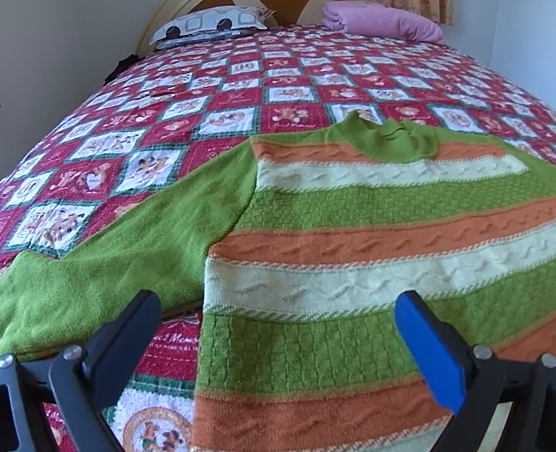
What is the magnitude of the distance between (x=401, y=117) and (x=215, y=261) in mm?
360

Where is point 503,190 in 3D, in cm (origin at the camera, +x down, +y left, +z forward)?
(-3.5, -24.6, 23.0)

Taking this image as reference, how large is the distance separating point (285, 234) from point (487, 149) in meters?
0.308

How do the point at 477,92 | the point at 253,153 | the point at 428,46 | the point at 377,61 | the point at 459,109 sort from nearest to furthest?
the point at 253,153 → the point at 459,109 → the point at 477,92 → the point at 377,61 → the point at 428,46

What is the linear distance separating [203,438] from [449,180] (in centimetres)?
30.8

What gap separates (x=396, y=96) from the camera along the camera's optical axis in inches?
17.52

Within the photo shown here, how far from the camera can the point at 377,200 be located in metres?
0.244

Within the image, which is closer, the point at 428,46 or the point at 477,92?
the point at 477,92

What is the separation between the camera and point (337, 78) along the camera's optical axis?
0.516 metres

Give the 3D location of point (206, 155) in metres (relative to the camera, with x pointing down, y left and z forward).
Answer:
(-0.086, 0.088, 0.327)

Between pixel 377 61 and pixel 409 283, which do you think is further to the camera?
pixel 377 61

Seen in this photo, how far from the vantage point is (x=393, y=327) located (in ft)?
0.511

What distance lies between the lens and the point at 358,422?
119mm

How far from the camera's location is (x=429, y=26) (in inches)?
36.63

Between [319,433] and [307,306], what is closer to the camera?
[319,433]

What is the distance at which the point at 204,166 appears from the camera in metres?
0.295

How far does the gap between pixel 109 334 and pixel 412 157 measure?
31.7 centimetres

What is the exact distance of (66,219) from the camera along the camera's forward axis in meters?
0.263

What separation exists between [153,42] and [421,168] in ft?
4.710

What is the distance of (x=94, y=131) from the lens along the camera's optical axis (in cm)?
43.9

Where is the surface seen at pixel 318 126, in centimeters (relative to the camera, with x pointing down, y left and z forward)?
(-13.1, -5.3, 35.2)

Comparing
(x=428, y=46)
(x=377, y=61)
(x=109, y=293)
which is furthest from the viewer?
(x=428, y=46)

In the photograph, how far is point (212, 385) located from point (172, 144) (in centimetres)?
31.0
